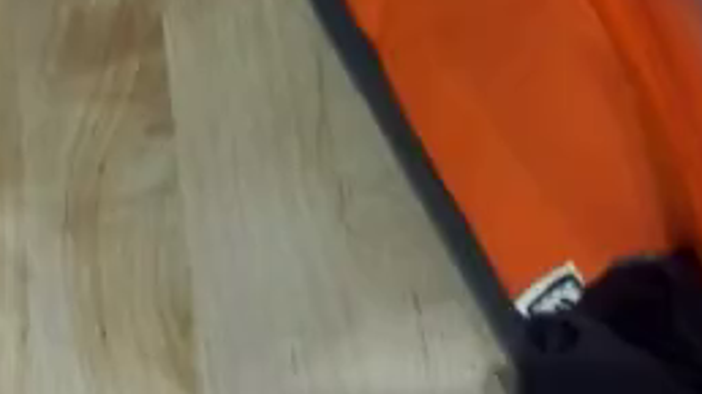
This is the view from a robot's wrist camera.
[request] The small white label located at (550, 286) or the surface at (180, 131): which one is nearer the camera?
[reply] small white label located at (550, 286)
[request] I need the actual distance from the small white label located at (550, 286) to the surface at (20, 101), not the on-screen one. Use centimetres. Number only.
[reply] 18.1
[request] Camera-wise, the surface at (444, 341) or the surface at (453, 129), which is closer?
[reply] surface at (453, 129)
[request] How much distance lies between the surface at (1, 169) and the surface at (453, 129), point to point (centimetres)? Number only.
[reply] 14.8
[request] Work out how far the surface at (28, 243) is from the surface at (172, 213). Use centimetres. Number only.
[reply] 4.2
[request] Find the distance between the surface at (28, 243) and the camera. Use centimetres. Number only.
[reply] 30.2
